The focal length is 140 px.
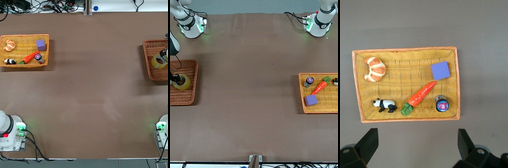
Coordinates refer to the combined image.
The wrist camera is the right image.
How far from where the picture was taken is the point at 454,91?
0.535m

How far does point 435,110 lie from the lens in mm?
578

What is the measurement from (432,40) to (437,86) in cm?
19.3

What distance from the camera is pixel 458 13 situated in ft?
1.798

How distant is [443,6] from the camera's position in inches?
21.50

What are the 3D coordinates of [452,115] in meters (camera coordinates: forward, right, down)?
(0.541, 0.116, 0.126)

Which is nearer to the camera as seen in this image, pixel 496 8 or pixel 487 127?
pixel 496 8

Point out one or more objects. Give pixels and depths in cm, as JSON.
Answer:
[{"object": "tray", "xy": [458, 80], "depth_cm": 51.0}]

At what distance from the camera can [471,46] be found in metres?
0.561

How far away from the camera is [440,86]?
574 mm

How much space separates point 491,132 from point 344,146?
67.6 cm

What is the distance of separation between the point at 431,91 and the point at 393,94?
0.543 feet

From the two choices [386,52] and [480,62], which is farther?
[480,62]

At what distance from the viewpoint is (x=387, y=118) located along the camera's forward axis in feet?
1.785

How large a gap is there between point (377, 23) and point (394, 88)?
27.5 centimetres

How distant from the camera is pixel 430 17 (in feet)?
1.810

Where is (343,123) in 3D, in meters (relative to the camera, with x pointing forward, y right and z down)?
(0.609, -0.360, 0.179)

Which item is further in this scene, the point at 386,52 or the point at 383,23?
the point at 383,23
